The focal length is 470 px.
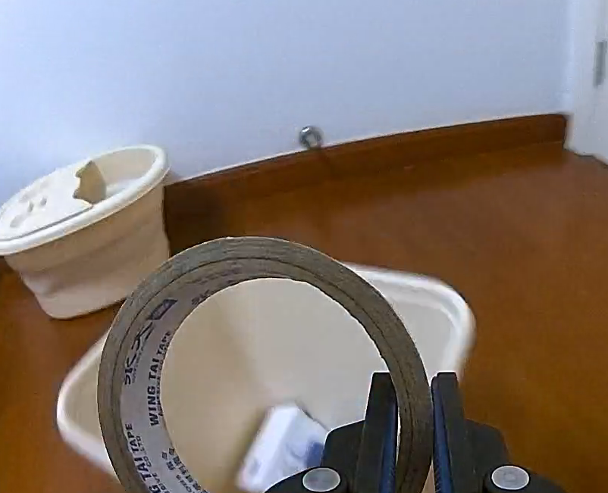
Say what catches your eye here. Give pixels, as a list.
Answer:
- cream plastic bin (453, 314)
- white carton (283, 444)
- round cream bucket (76, 242)

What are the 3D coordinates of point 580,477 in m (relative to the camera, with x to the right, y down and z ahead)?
(0.280, 0.247, 0.383)

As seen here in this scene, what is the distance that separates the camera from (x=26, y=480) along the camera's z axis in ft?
1.589

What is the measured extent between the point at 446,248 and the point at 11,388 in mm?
765

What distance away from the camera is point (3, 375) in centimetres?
65.2

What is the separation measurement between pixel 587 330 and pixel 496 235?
0.262 metres

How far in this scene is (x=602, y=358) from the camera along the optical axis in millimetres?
506

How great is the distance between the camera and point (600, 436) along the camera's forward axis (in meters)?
0.416

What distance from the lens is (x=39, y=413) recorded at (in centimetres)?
57.7

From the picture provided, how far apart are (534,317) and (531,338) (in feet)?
0.133

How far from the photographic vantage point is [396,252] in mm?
766

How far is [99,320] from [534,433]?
67.5 centimetres

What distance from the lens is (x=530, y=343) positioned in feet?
1.821

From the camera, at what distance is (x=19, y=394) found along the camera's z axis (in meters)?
0.614

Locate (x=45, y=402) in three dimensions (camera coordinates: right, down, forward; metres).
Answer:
(-0.396, 0.220, 0.593)
